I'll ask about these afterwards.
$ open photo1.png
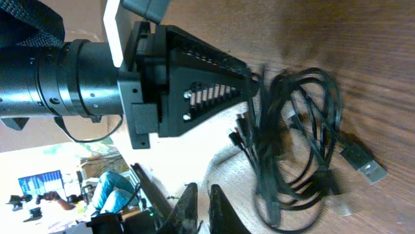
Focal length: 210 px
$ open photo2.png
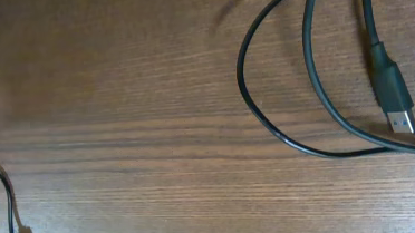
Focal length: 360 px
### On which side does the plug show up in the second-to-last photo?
right

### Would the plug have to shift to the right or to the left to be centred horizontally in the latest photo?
left

